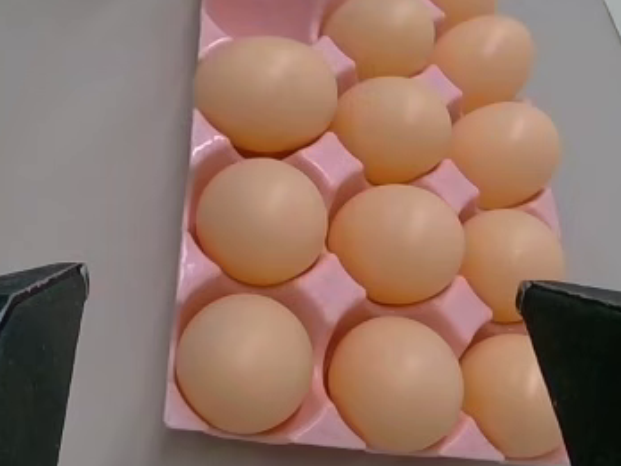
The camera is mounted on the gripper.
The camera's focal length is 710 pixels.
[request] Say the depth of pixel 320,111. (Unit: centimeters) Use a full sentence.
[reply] Pixel 320,111 sits 23.6 centimeters from the camera.
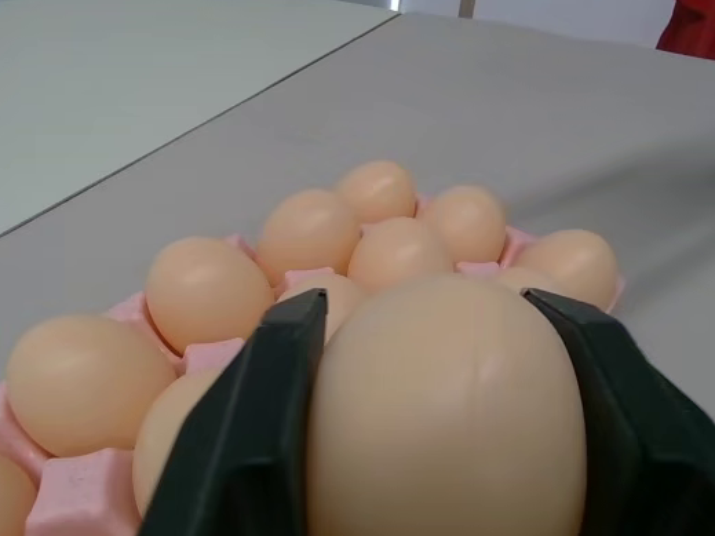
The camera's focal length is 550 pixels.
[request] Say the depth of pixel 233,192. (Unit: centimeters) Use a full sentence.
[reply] Pixel 233,192 sits 30.8 centimeters from the camera.
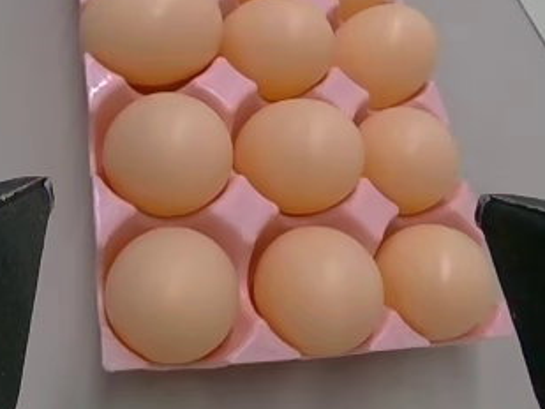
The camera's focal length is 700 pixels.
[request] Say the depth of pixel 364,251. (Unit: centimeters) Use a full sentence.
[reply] Pixel 364,251 sits 21.9 centimeters from the camera.
